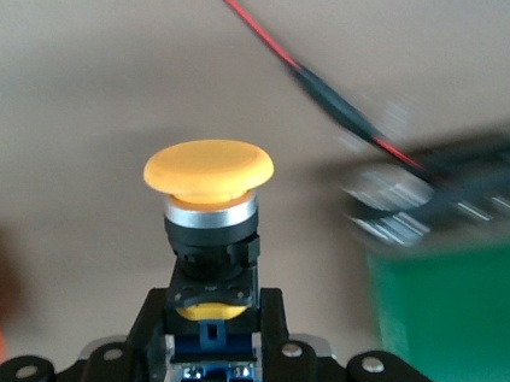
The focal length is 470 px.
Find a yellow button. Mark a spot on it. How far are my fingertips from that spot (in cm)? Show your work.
Where the fingertips would meet: pixel (215, 315), depth ≈ 16.4 cm
Yellow button: pixel (201, 170), depth ≈ 13.5 cm
Ahead = object depth - fingertip depth = 13.5 - 16.4 = -2.9 cm
Right of the fingertips ≈ -0.2 cm
Down from the fingertips ≈ -5.3 cm
Total distance = √(ahead² + right² + down²) = √((-2.9)² + (-0.2)² + (-5.3)²) = 6.0 cm
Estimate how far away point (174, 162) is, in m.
0.142
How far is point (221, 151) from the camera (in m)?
0.148
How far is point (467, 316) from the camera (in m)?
0.195
